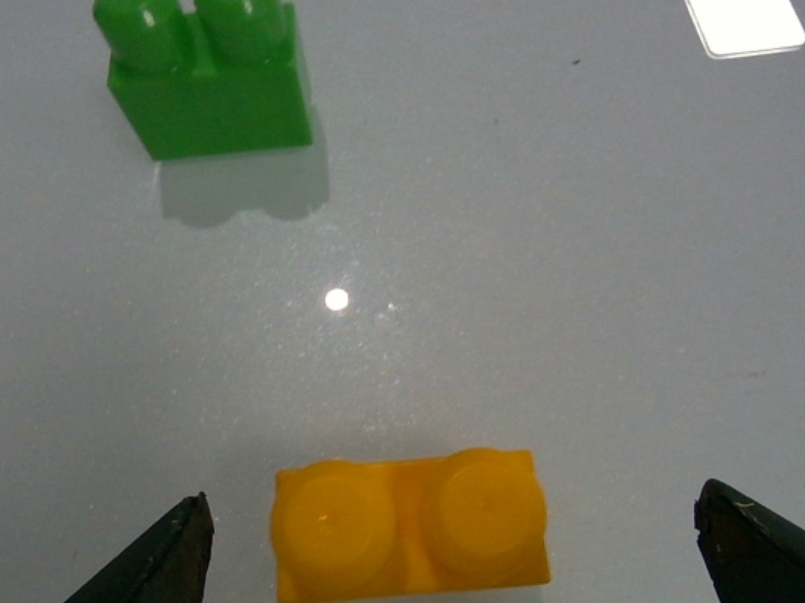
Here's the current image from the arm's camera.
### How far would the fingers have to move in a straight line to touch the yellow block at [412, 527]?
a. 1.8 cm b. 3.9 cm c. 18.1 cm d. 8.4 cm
b

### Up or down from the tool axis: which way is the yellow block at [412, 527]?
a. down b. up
a

